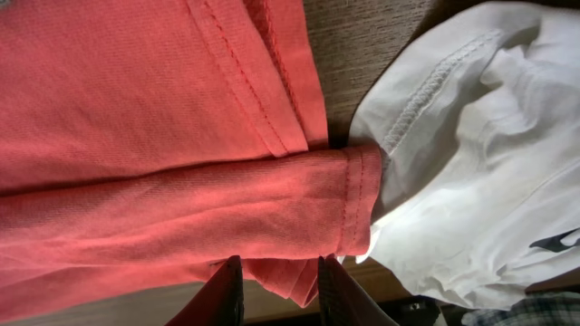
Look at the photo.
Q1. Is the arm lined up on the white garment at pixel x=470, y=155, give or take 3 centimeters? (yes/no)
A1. no

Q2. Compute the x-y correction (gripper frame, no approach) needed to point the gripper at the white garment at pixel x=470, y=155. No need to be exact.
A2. right 7 centimeters; up 3 centimeters

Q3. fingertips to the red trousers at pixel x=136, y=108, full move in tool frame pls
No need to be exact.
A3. left 5 centimeters; up 5 centimeters; forward 3 centimeters

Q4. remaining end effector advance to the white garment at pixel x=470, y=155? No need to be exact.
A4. 3 centimeters

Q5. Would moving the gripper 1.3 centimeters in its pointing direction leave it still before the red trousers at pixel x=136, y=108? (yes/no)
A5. yes

